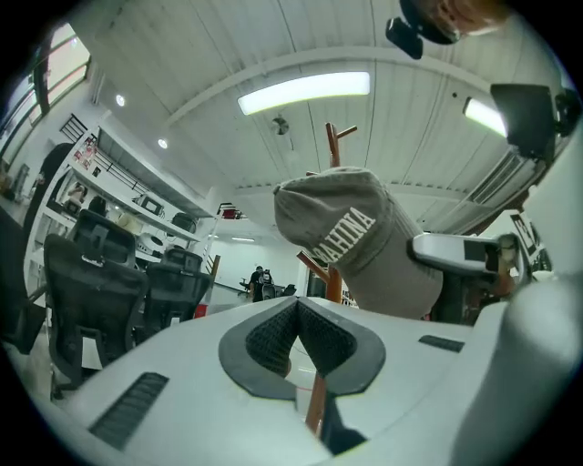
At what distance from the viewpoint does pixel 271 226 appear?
455.3cm

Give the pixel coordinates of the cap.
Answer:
[364, 243]

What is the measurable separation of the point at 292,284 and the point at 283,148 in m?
4.045

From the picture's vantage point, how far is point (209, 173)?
2465 mm

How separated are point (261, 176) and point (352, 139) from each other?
5.534ft

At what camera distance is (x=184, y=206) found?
1699 mm

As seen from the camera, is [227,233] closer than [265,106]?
No

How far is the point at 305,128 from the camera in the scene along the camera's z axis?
1488mm

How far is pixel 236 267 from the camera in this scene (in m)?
5.012

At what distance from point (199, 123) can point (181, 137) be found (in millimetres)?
550

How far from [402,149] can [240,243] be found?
546.3 centimetres

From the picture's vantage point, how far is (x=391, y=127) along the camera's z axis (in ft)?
3.916

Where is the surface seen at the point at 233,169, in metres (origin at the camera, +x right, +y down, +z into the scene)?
(-1.137, -1.193, 2.389)

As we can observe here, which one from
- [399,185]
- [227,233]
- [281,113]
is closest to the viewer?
[281,113]

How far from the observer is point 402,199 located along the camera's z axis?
2.286m

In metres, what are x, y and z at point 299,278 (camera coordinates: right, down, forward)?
(0.212, 1.604, 4.503)

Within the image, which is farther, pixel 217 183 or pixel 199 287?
pixel 217 183

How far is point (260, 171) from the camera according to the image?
2.367m

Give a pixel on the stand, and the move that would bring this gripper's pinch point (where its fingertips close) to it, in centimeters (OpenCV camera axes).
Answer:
(333, 143), offset (12.0, -33.1, 26.8)
